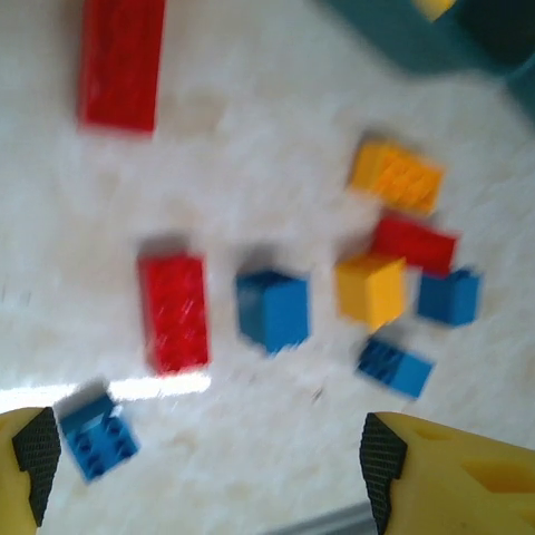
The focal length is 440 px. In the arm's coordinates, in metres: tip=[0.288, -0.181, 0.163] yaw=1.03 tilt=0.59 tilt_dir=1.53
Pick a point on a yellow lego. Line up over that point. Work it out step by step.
Yellow lego: pixel (371, 279)
Where the gripper would land: (62, 292)
Offset right in the image ≈ 0.181 m
Offset up in the image ≈ -0.004 m
Image right, in the arm's axes = (cos(yaw), sin(yaw)) = (cos(1.03), sin(1.03)) = (0.515, 0.857)
Image up, in the arm's axes = (-sin(yaw), cos(yaw)) = (-0.857, 0.515)
Move = offset right * image right + offset up * image up = 0.181 * (0.515, 0.857) + (-0.004) * (-0.857, 0.515) = (0.097, 0.153) m
New position = tip + move = (0.288, -0.181) + (0.097, 0.153) = (0.385, -0.028) m
Length of the move = sqrt(0.097^2 + 0.153^2) = 0.181 m
Lined up before the move (within 0.02 m)? 0.181 >= 0.02, so no
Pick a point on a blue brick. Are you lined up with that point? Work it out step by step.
Blue brick: pixel (98, 437)
Where the gripper would land: (62, 292)
Offset right in the image ≈ 0.010 m
Offset up in the image ≈ -0.073 m
Image right, in the arm's axes = (cos(yaw), sin(yaw)) = (cos(1.03), sin(1.03)) = (0.515, 0.857)
Image up, in the arm's axes = (-sin(yaw), cos(yaw)) = (-0.857, 0.515)
Move = offset right * image right + offset up * image up = 0.010 * (0.515, 0.857) + (-0.073) * (-0.857, 0.515) = (0.068, -0.029) m
New position = tip + move = (0.288, -0.181) + (0.068, -0.029) = (0.356, -0.210) m
Length of the move = sqrt(0.068^2 + (-0.029)^2) = 0.074 m
Lined up (within 0.02 m)? 0.074 >= 0.02, so no
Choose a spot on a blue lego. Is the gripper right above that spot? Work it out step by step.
Blue lego: pixel (272, 298)
Where the gripper would land: (62, 292)
Offset right in the image ≈ 0.105 m
Offset up in the image ≈ -0.008 m
Image right, in the arm's axes = (cos(yaw), sin(yaw)) = (cos(1.03), sin(1.03)) = (0.515, 0.857)
Image up, in the arm's axes = (-sin(yaw), cos(yaw)) = (-0.857, 0.515)
Move = offset right * image right + offset up * image up = 0.105 * (0.515, 0.857) + (-0.008) * (-0.857, 0.515) = (0.061, 0.086) m
New position = tip + move = (0.288, -0.181) + (0.061, 0.086) = (0.349, -0.095) m
Length of the move = sqrt(0.061^2 + 0.086^2) = 0.105 m
Lined up (within 0.02 m)? 0.105 >= 0.02, so no
